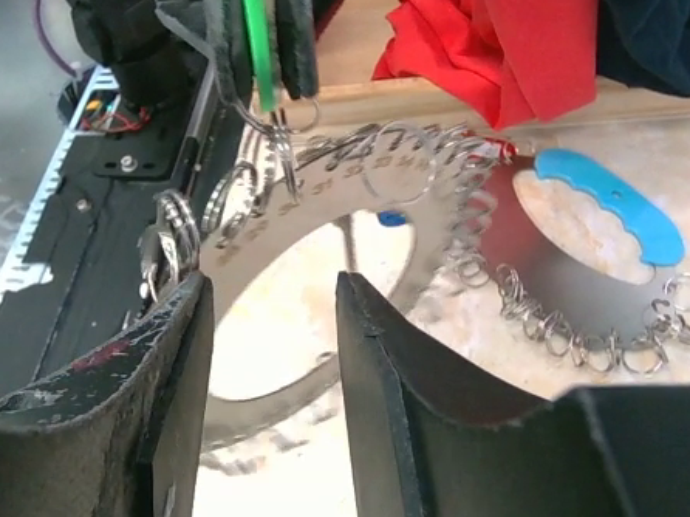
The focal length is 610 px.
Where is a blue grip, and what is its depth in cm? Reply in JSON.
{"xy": [659, 237], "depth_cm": 39.8}
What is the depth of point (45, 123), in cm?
56.6
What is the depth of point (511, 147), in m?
0.458
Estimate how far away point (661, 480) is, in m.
0.031
